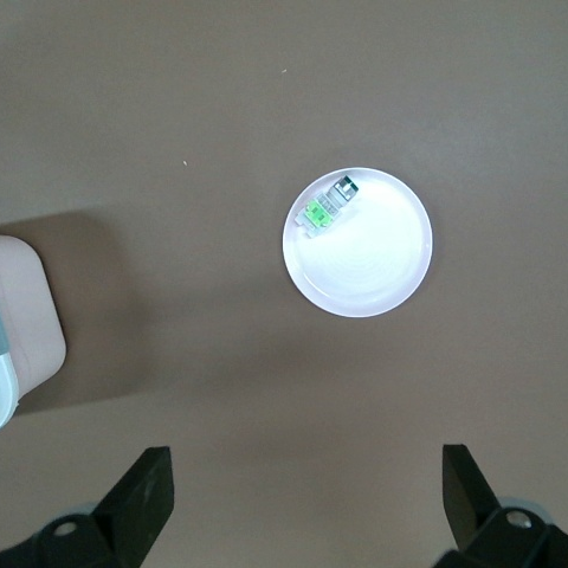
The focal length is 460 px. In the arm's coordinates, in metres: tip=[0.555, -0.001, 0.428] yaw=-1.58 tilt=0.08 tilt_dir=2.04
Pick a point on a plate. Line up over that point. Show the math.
Plate: at (360, 269)
Where the gripper would land: (348, 281)
Error right in the picture ≈ 0.015 m
Error up in the picture ≈ 0.016 m
Picture right, in the arm's axes = (cos(yaw), sin(yaw)) = (cos(-1.58), sin(-1.58)) = (-0.009, -1.000)
Picture up, in the arm's axes = (-sin(yaw), cos(yaw)) = (1.000, -0.009)
Move = error right × picture right + error up × picture up = 0.015 × (-0.009, -1.000) + 0.016 × (1.000, -0.009) = (0.016, -0.015) m
New position = tip + move = (0.555, -0.001) + (0.016, -0.015) = (0.571, -0.016) m
Distance to move = √(0.016² + (-0.015)²) = 0.022 m
Already lined up (within 0.02 m)? 0.022 ≥ 0.02, so no
